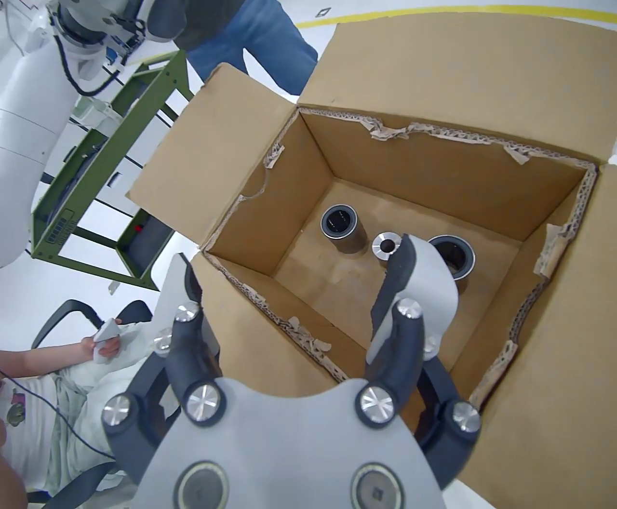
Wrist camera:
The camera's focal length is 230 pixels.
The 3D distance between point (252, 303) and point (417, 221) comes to 0.26 m.
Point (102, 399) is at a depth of 0.50 m.
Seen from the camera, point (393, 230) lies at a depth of 0.34 m.
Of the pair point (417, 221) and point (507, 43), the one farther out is point (417, 221).
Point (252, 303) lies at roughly 0.22 m from the camera.
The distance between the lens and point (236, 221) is 0.30 m.
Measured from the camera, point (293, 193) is 0.36 m away.
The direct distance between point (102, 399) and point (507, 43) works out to 0.90 m.
